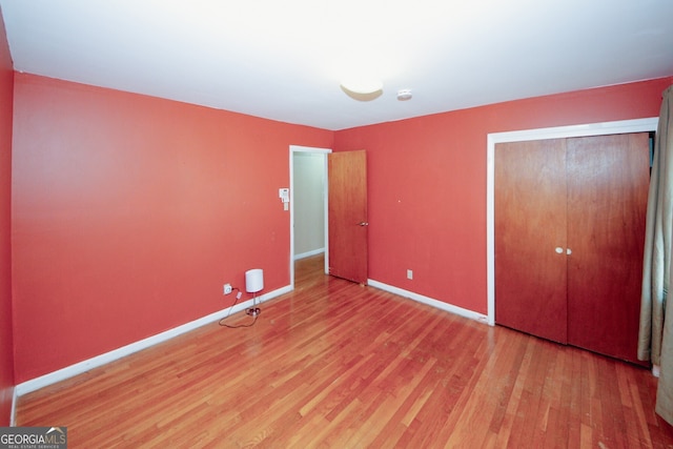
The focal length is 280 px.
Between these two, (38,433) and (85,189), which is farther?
(85,189)

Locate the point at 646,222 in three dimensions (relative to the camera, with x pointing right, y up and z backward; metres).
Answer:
(2.41, 0.02, -2.21)

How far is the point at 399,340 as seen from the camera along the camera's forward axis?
2.87 metres

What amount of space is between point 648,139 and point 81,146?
4.60m

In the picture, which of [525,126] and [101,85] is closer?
[101,85]

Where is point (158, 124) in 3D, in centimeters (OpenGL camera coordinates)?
(-172, 97, -275)

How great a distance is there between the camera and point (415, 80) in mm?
2334

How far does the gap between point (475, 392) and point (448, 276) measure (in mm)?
1538

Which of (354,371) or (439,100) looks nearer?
(354,371)

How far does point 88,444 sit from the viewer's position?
172 centimetres

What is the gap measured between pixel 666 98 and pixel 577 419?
2319mm

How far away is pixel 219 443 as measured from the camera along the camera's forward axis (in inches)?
68.2

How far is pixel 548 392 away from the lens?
6.98 feet

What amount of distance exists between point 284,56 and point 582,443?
3.05 meters

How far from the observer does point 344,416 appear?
1929mm

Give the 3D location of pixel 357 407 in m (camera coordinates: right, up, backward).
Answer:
(0.14, -1.29, -2.01)

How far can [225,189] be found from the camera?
3.31 meters

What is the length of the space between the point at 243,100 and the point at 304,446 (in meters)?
2.92

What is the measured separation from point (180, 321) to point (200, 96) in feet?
7.55

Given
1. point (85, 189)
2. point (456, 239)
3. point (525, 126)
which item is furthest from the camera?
point (456, 239)

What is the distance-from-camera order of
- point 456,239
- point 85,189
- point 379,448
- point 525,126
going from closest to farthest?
point 379,448
point 85,189
point 525,126
point 456,239

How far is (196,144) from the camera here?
9.94 ft

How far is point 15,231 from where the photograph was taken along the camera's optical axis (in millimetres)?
2070
